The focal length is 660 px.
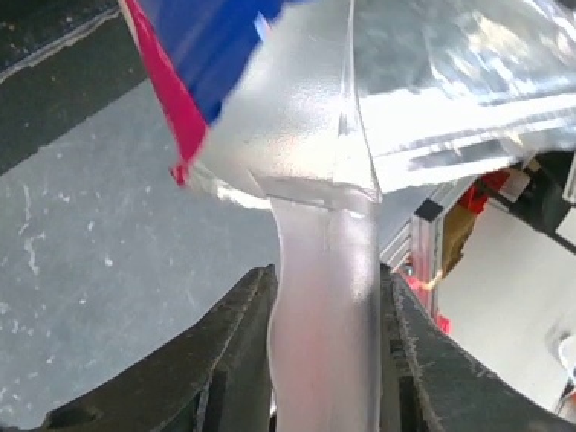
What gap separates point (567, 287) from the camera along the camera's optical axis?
2850 millimetres

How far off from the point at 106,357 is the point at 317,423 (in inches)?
15.28

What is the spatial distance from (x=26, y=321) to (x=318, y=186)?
0.321m

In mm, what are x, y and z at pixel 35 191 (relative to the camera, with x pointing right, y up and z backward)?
(-133, 14, -366)

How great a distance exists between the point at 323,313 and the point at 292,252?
0.045 ft

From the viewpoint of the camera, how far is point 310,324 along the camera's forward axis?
12.9 cm

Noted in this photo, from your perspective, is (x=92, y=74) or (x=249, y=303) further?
(x=92, y=74)

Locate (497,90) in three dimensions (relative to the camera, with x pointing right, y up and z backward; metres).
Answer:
(0.060, 0.036, -0.180)

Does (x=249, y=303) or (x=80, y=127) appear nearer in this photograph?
(x=249, y=303)

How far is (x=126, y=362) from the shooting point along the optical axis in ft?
1.656

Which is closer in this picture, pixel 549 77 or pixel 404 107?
pixel 404 107

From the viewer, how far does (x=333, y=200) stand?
0.447 feet

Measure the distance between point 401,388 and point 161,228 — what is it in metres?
0.388

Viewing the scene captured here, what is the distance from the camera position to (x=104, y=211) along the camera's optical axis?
41.2cm

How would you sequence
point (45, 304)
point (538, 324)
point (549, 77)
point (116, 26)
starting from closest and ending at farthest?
point (549, 77) → point (116, 26) → point (45, 304) → point (538, 324)

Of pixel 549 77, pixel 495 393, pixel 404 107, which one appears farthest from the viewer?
pixel 549 77

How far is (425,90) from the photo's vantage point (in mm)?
169

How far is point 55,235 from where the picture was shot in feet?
1.289

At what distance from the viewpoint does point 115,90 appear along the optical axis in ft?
1.219

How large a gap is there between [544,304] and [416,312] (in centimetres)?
295.5

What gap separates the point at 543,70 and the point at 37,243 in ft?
0.977

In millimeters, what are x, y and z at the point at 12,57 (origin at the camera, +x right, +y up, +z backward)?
(-129, 76, -321)

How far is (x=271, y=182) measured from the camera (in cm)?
13.7
